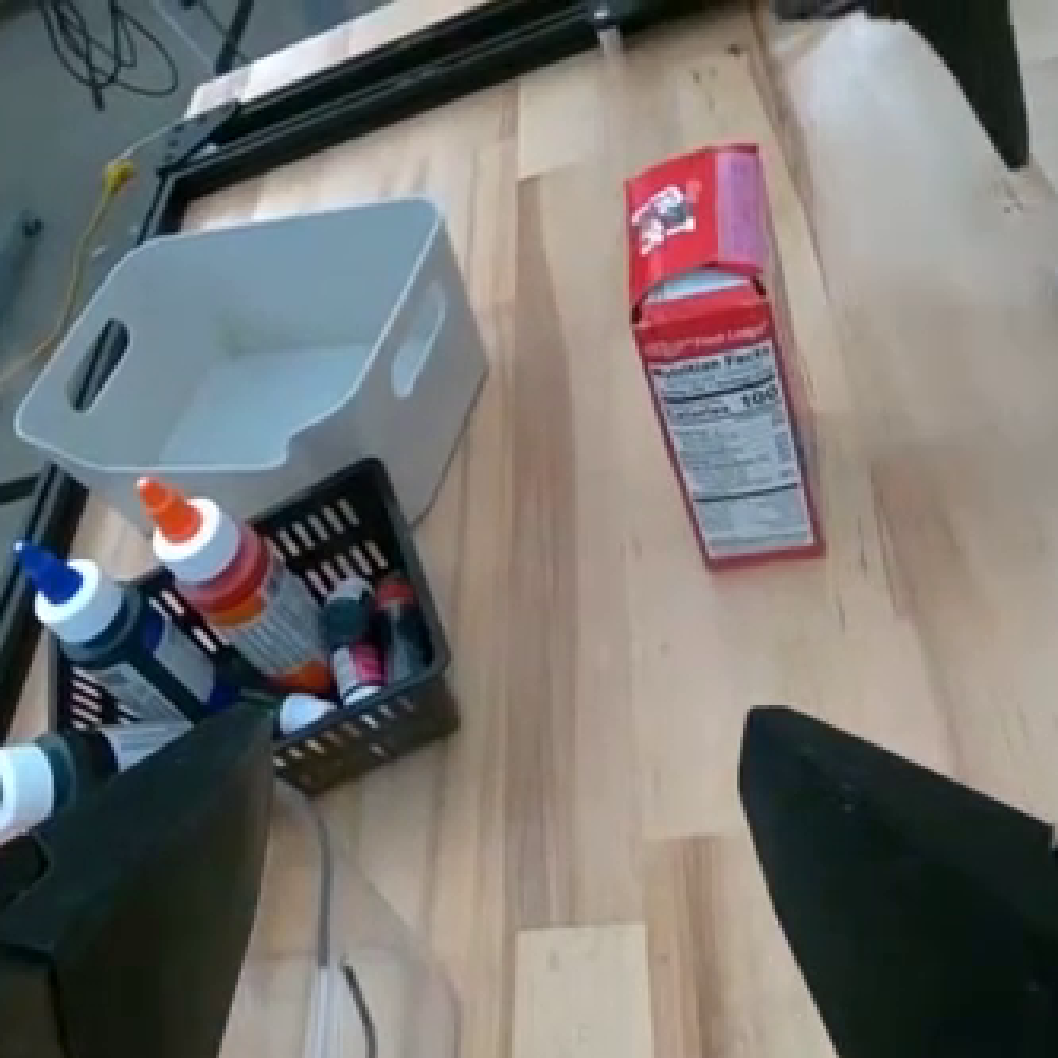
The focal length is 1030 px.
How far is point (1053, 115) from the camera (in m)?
0.438
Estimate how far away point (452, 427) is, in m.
0.462
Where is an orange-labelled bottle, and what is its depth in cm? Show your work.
Pixel: (255, 602)
Opposite edges: (205, 618), (273, 551)
Span in the image = √((273 - 205)² + (618 - 551)²) = 95 px
Actual span ≈ 3.4 cm
Distance from the camera = focal length · actual span / span in the image = 1030 · 3.4 / 95 = 36.9 cm
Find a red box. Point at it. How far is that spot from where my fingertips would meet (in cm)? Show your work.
Where the fingertips would meet: at (516, 761), depth ≈ 11.0 cm
Red box: at (700, 243), depth ≈ 28.4 cm
Ahead = object depth - fingertip depth = 28.4 - 11.0 = 17.4 cm
Right of the fingertips ≈ 6.7 cm
Down from the fingertips ≈ -11.3 cm
Total distance = √(ahead² + right² + down²) = √(17.4² + 6.7² + (-11.3)²) = 21.8 cm
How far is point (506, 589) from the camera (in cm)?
40.8
